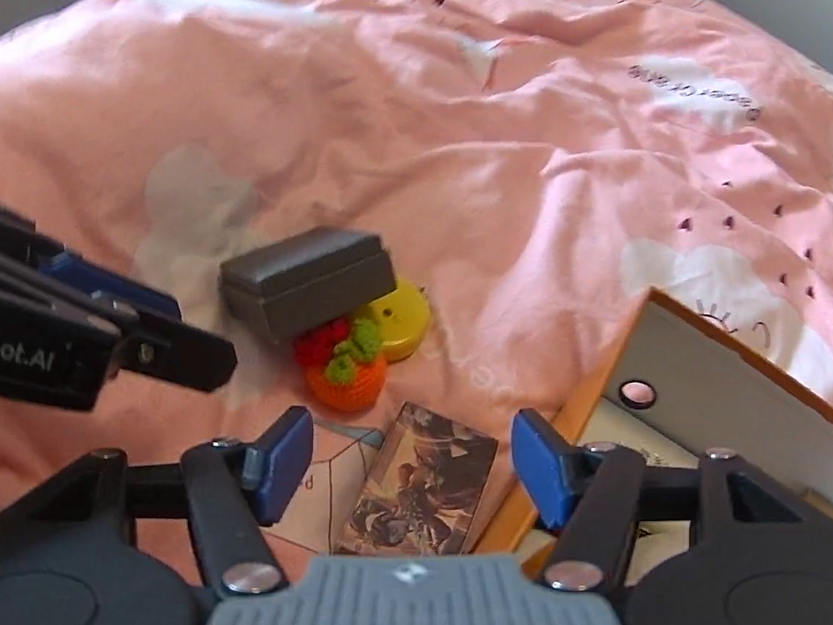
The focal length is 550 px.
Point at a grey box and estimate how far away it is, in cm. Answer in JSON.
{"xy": [310, 282], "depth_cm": 26.4}
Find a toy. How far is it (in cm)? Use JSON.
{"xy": [346, 371], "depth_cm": 27.0}
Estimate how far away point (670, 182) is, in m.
0.42
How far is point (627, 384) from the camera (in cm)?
29.5
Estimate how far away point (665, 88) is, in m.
0.59
